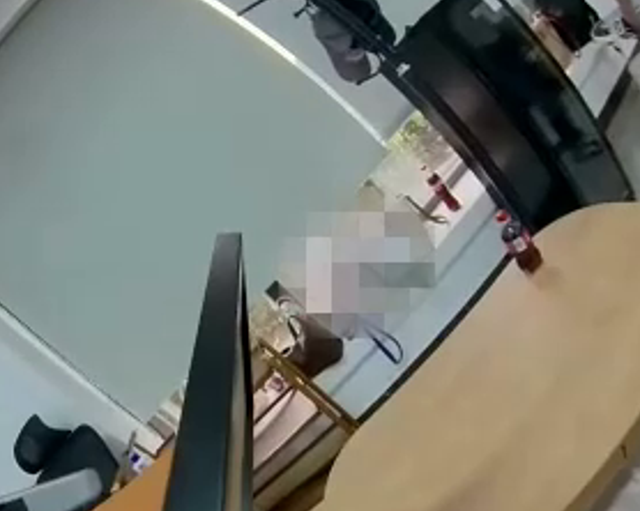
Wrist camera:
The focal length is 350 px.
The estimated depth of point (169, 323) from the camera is 1.415 metres.
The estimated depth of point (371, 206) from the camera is 1.741 metres.
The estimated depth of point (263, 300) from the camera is 1.537 metres.
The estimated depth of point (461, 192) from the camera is 1.727 metres.
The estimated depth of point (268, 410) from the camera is 1.267 metres.
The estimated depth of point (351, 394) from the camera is 1.418 metres.
